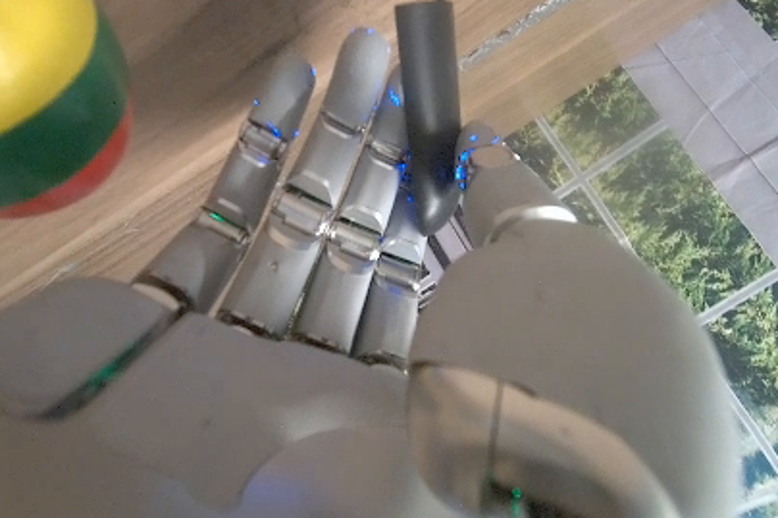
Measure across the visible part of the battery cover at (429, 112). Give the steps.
Physical size ~ 1.6 cm
Opposite edges: (405, 114), (458, 111)
Size in the image = sqrt((458 - 405)**2 + (114 - 111)**2) = 53 px
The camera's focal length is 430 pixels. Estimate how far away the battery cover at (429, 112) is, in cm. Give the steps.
Distance = focal length * physical size / size in the image = 430 * 1.6 / 53 = 13.0 cm
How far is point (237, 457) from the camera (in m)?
0.056
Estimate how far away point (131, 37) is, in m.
0.139
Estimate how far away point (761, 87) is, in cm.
49.9
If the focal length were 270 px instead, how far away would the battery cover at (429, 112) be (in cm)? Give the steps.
Distance = focal length * physical size / size in the image = 270 * 1.6 / 53 = 8.2 cm
